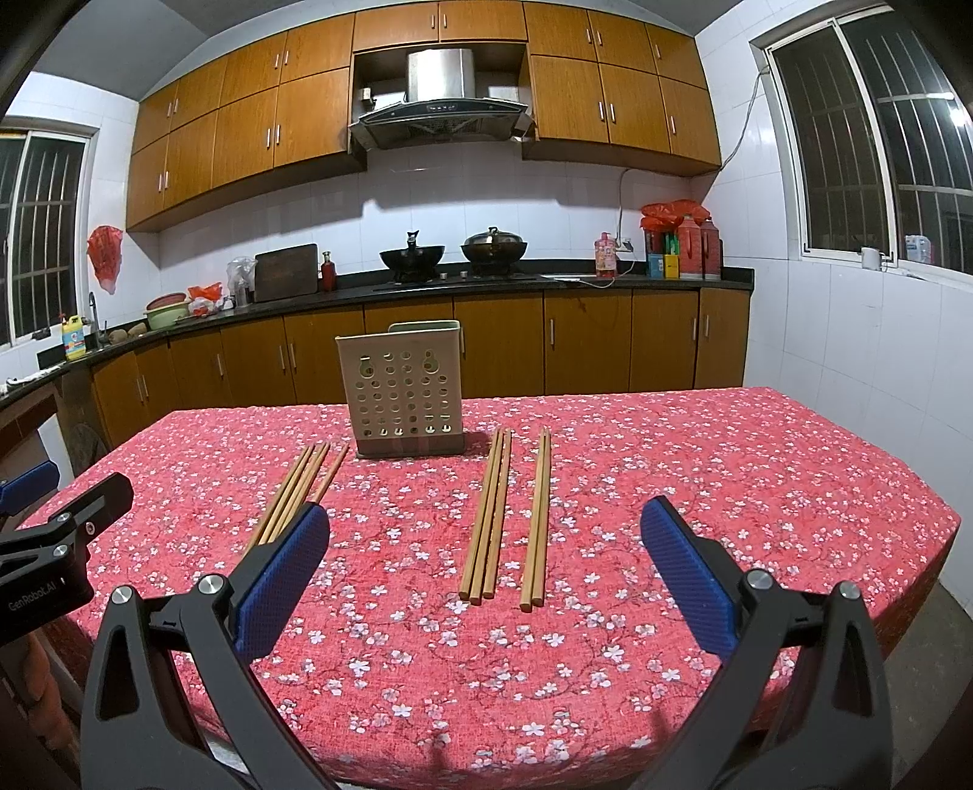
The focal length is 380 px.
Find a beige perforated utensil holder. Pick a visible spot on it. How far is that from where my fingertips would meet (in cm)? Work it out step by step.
Where the fingertips would meet: at (489, 498), depth ≈ 12.9 cm
Beige perforated utensil holder: at (404, 395), depth ≈ 39.7 cm
Forward = object depth - fingertip depth = 39.7 - 12.9 = 26.8 cm
Right of the fingertips ≈ -8.8 cm
Down from the fingertips ≈ -3.6 cm
Straight-line distance = sqrt(forward^2 + right^2 + down^2) = sqrt(26.8^2 + (-8.8)^2 + (-3.6)^2) = 28.4 cm
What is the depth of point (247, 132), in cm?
129.5
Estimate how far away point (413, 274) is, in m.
1.66
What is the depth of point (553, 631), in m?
0.19
